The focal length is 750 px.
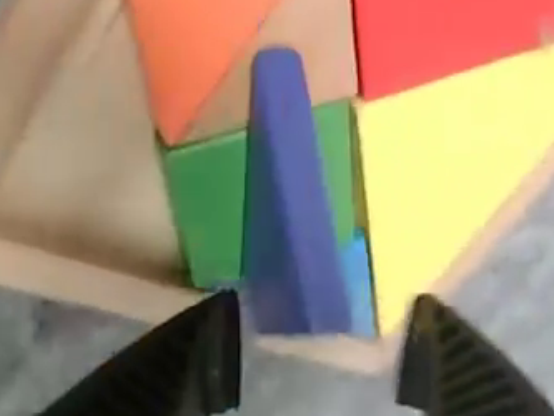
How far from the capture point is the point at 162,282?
0.160 meters

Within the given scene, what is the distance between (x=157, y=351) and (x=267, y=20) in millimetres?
59

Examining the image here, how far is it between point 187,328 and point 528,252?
0.453 feet

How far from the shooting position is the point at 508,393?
0.103m

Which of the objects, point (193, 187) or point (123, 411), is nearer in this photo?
point (123, 411)

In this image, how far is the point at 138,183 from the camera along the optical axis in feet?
0.485

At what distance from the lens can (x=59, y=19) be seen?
0.119 metres

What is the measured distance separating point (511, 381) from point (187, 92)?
0.070 metres

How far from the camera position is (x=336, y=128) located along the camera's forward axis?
148mm

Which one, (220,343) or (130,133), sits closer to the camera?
(220,343)

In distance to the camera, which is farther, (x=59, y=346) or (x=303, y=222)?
(x=59, y=346)

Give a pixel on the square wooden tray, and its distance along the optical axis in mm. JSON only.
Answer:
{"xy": [37, 270], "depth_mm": 142}

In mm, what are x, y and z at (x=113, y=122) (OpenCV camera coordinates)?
(-30, -16, 137)

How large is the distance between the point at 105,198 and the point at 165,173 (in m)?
0.013

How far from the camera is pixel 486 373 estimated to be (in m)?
0.107

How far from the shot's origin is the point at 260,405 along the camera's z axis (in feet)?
0.717

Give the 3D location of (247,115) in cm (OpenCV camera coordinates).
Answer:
(-0.6, -1.7, 14.0)

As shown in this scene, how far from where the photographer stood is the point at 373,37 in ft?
0.461
